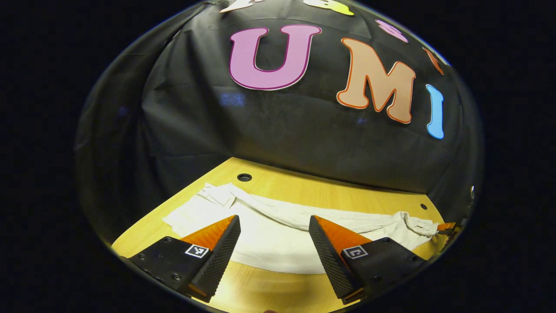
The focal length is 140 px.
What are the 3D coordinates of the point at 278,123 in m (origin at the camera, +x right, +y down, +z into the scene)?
(0.002, -0.133, 0.439)

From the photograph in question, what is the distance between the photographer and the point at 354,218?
1.008 feet

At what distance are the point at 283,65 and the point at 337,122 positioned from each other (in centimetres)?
25.6

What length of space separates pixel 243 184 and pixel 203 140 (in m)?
0.29

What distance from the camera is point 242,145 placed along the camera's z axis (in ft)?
1.77

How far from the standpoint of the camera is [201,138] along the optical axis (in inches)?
20.80

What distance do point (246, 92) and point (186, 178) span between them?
524 millimetres

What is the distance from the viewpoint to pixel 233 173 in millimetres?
504

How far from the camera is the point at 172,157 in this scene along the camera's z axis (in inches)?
20.17

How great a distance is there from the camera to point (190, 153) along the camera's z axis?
535mm

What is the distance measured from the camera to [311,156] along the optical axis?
474 millimetres

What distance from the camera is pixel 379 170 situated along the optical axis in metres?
0.41

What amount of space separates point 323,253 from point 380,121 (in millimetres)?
441

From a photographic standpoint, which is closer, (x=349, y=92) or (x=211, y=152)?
(x=349, y=92)

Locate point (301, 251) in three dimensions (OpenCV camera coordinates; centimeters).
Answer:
(5.1, 22.4, 23.2)

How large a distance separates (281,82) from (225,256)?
0.45 m

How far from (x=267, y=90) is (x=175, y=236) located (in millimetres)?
517

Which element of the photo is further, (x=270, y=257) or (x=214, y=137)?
(x=214, y=137)

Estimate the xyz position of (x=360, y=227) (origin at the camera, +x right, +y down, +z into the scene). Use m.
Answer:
(0.215, 0.202, 0.273)

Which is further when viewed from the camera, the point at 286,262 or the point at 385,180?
the point at 385,180

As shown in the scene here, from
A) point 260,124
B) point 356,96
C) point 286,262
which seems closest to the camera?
point 286,262

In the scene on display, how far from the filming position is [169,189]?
0.56 metres

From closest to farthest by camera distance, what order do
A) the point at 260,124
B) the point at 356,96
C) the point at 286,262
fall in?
the point at 286,262, the point at 356,96, the point at 260,124
